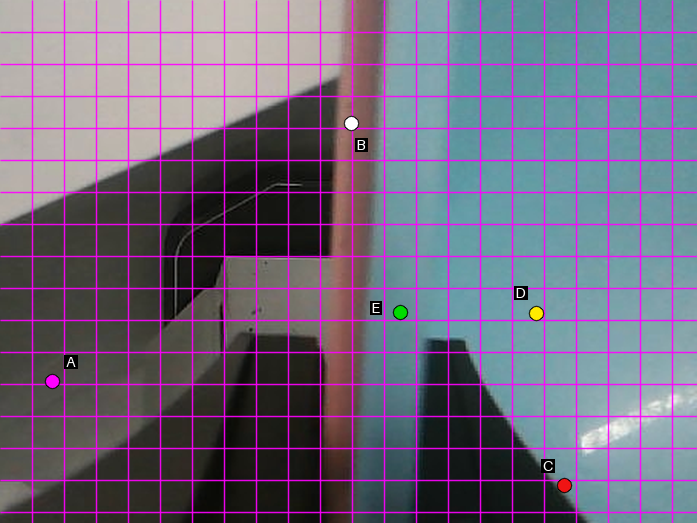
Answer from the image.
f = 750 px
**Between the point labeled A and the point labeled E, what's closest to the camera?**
point labeled E

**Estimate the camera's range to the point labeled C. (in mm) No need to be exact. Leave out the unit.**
201

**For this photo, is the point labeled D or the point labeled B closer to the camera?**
point labeled B

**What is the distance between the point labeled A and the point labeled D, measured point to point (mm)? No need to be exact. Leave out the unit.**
895

